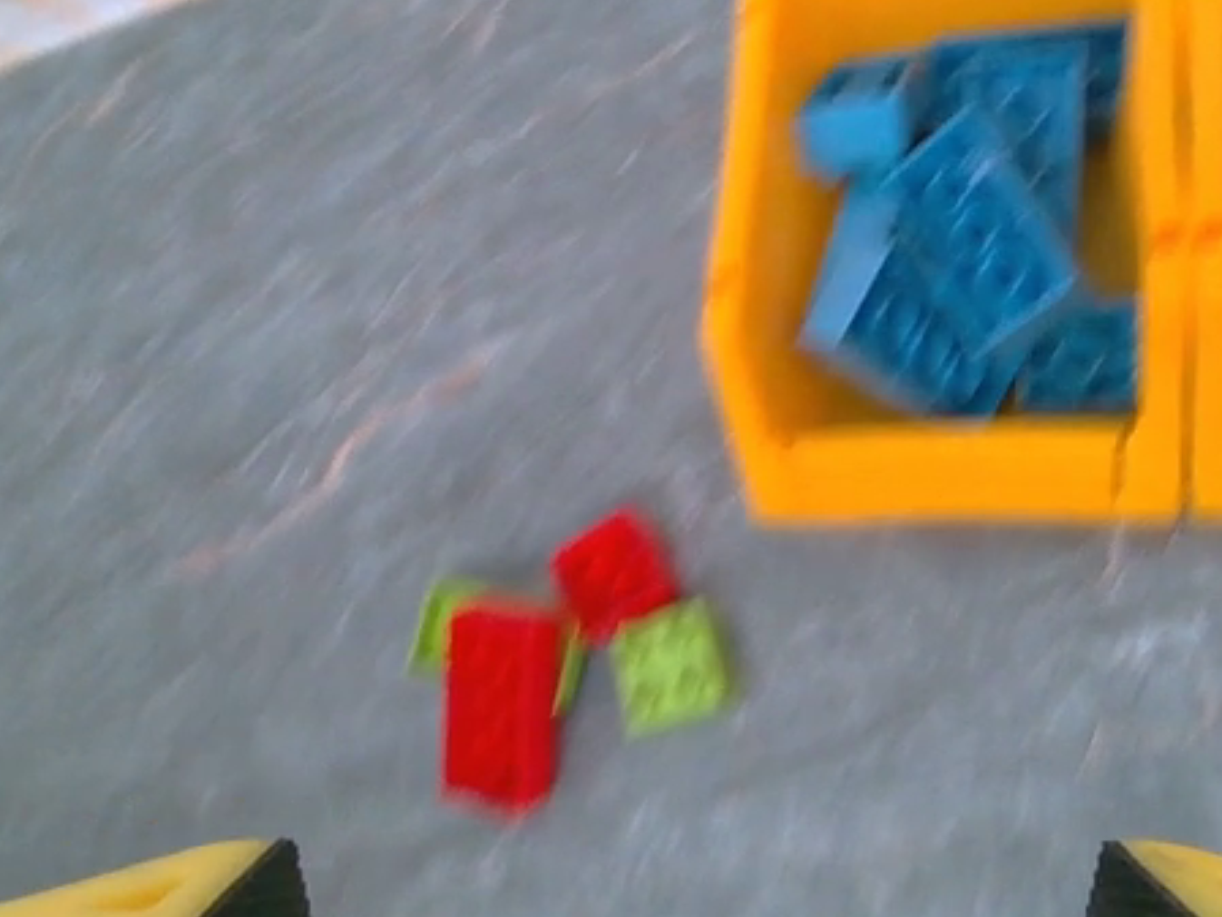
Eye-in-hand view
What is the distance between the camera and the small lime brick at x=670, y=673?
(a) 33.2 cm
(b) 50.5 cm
(a)
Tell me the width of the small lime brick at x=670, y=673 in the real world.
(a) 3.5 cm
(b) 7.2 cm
(a)
